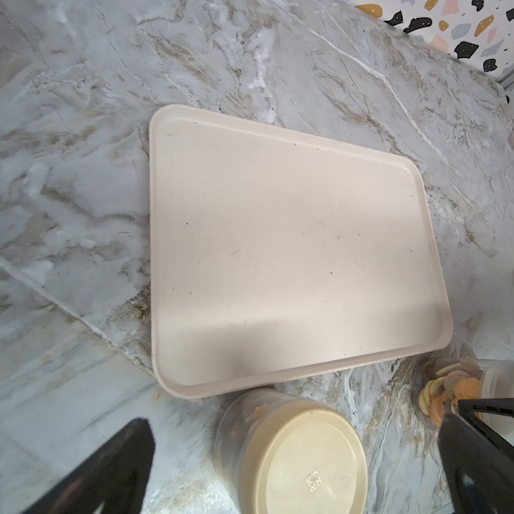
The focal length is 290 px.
The lateral and vertical move bringing the gripper in line with the beige lid near (303, 463) is four millimetres to the right and eighty-six millimetres down.
For the fingertips to be even with the beige lid near (303, 463), the arm must advance forty-one millimetres.
